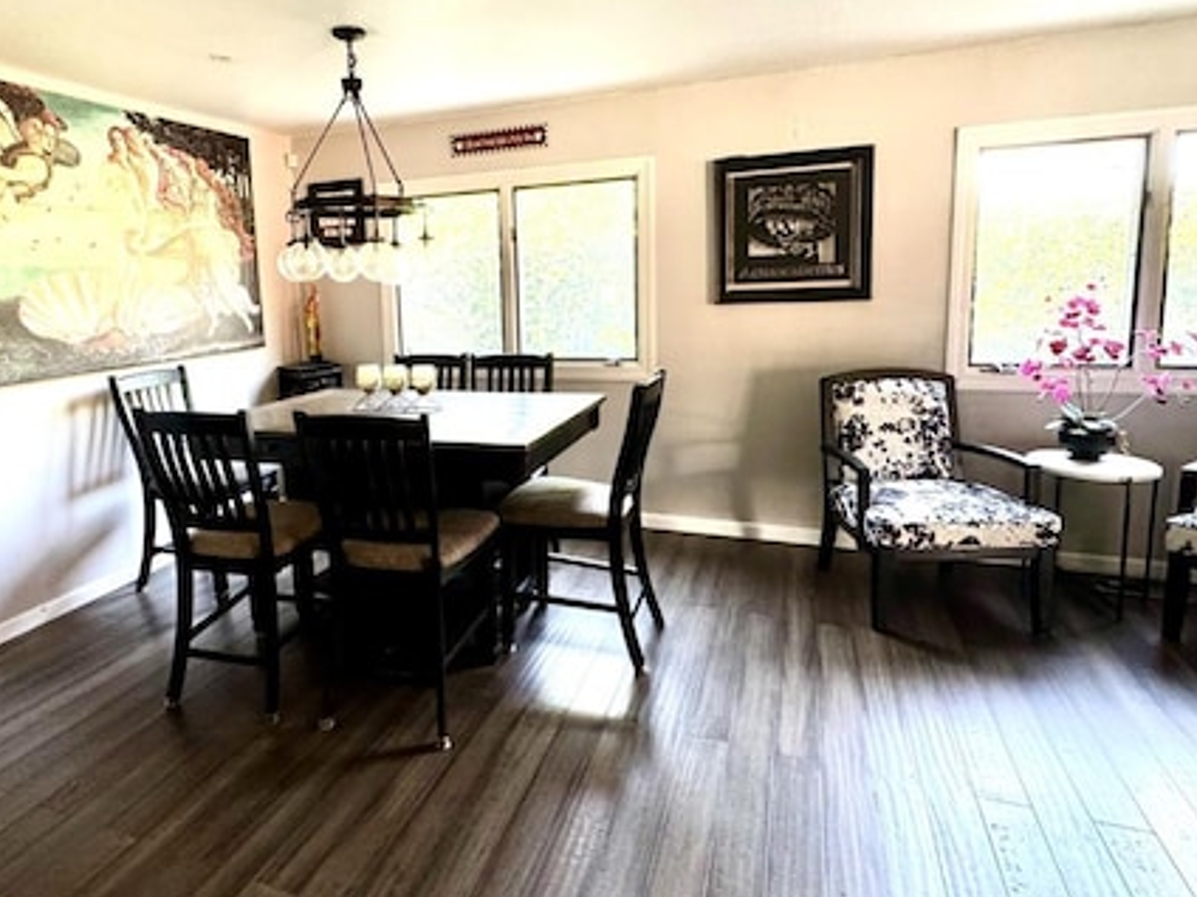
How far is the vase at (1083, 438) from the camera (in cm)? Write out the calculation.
Edge pixels: (1057, 439), (1119, 439)
True size ≈ 24.5 cm
Size in the image = 1119 − 1057 = 62 px
Focal length ≈ 730 px
Distance from the camera = focal length × true size / size in the image = 730 × 24.5 / 62 = 288.5 cm
